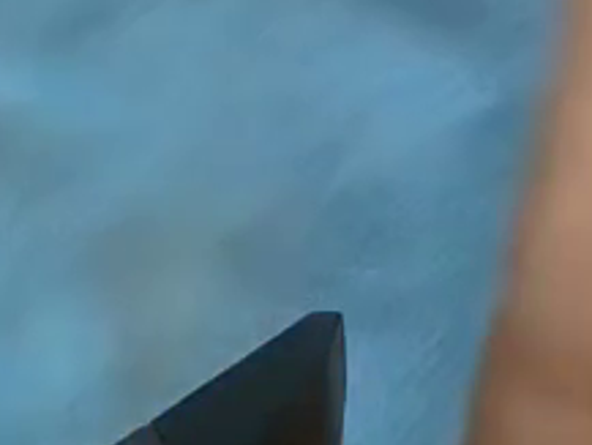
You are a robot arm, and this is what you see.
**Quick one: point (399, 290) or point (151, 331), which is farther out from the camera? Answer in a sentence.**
Point (151, 331) lies farther out.

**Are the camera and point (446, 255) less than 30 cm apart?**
Yep

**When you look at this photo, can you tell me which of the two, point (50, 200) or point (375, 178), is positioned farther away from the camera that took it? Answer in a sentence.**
That would be point (50, 200).

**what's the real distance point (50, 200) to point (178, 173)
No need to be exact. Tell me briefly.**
About 3 cm, straight-line.

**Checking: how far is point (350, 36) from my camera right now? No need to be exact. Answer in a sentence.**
It's roughly 14 cm from the lens.

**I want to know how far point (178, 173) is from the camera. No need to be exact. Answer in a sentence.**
Point (178, 173) sits about 17 cm away.

